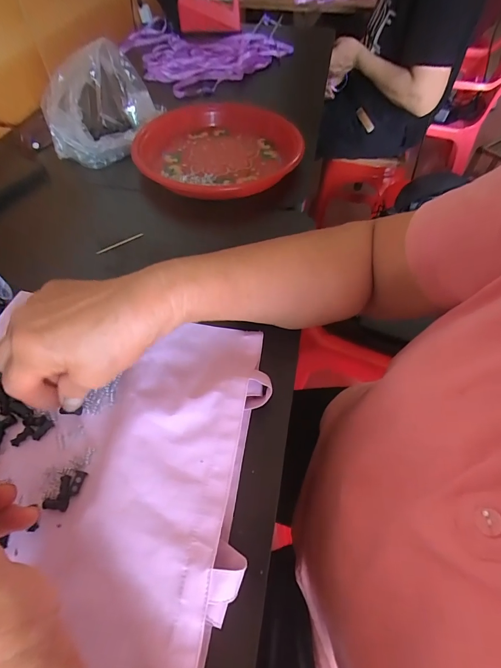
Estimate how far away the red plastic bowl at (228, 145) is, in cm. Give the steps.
Edges: (130, 149), (305, 148)
Physical size ≈ 25.0 cm
Apparent size = √((305 - 130)² + (149 - 148)²) = 175 px
Focal length ≈ 350 px
Distance = focal length · physical size / apparent size = 350 · 25.0 / 175 = 50.0 cm
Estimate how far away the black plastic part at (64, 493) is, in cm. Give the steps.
Edges: (79, 470), (50, 510)
Physical size ≈ 3.6 cm
Apparent size = √((79 - 50)² + (510 - 470)²) = 49 px
Distance = focal length · physical size / apparent size = 350 · 3.6 / 49 = 25.7 cm
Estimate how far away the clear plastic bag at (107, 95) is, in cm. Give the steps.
Edges: (67, 58), (126, 157)
Physical size ≈ 16.0 cm
Apparent size = √((126 - 67)² + (157 - 58)²) = 115 px
Distance = focal length · physical size / apparent size = 350 · 16.0 / 115 = 48.7 cm
